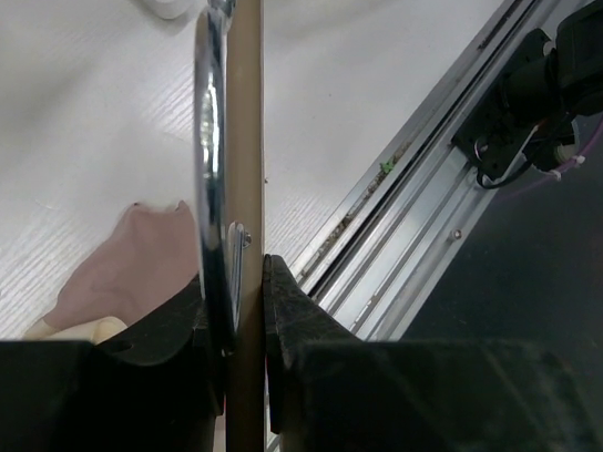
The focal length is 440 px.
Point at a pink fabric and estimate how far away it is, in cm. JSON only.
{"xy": [144, 263], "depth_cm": 34.8}
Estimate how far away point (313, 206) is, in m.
0.41
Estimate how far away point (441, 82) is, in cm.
47.5
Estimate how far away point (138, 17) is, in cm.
37.6
